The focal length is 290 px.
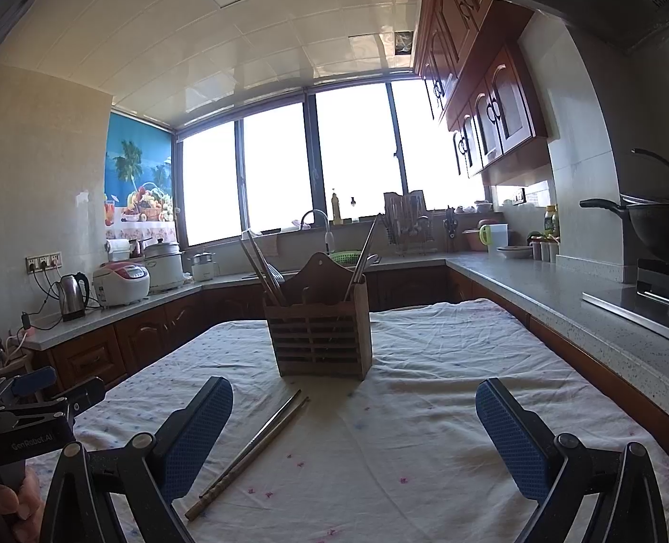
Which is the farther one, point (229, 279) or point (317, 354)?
point (229, 279)

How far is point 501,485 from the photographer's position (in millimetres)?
155

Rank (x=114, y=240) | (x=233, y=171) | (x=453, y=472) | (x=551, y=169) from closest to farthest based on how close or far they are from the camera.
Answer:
(x=453, y=472) < (x=551, y=169) < (x=114, y=240) < (x=233, y=171)

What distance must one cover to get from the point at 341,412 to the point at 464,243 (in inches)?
66.30

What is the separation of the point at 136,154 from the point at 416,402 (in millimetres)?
2574

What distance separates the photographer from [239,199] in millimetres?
2357

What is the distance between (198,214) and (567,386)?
9.072 feet

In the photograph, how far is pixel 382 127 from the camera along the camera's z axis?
6.896ft

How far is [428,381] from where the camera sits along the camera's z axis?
1.164 feet

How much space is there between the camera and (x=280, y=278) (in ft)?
1.611

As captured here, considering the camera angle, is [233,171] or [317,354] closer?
[317,354]

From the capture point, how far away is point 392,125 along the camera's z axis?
208.1cm

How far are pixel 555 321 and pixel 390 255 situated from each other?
150.5cm

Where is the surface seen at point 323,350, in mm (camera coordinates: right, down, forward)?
(-17, 115, 415)

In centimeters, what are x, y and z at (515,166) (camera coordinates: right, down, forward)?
(90.2, -55.8, 121.4)

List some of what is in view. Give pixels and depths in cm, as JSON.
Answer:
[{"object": "metal chopstick", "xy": [260, 433], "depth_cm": 28.5}, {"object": "bamboo chopstick", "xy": [247, 459], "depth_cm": 23.9}]

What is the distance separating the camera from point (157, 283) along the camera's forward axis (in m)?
1.586

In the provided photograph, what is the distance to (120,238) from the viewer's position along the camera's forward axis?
5.637ft
